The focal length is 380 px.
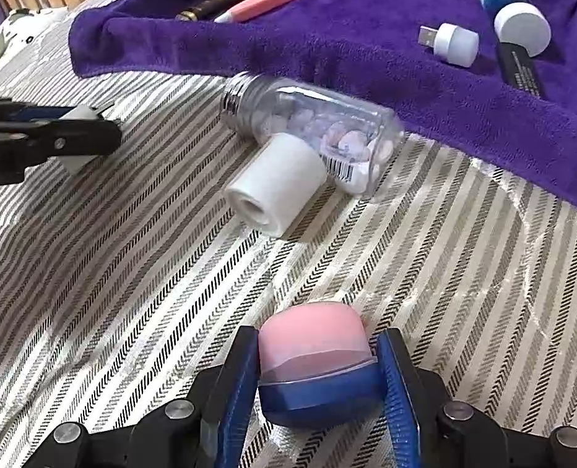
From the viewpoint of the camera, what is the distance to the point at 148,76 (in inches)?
9.43

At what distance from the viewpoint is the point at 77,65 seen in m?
0.25

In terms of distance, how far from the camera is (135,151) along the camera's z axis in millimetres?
199

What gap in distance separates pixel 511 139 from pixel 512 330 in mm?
82

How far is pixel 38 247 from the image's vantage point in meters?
0.17

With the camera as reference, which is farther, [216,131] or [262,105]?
[216,131]

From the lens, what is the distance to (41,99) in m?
0.26

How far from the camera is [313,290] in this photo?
14.1cm

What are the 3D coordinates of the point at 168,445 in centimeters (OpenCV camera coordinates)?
(-2.4, 4.1, 6.4)

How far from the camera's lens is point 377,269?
0.14 metres

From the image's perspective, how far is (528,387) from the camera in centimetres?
10.7

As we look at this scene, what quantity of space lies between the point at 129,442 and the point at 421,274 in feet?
0.37

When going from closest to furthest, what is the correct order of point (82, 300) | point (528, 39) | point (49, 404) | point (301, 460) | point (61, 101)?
1. point (301, 460)
2. point (49, 404)
3. point (82, 300)
4. point (528, 39)
5. point (61, 101)

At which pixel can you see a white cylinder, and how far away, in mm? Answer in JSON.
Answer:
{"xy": [278, 185], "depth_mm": 137}

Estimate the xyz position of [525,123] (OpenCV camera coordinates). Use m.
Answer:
(0.098, -0.047, 0.132)

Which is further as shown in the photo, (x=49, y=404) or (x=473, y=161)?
(x=473, y=161)

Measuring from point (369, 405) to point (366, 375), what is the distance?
12 millimetres

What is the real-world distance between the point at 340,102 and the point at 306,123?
16 mm
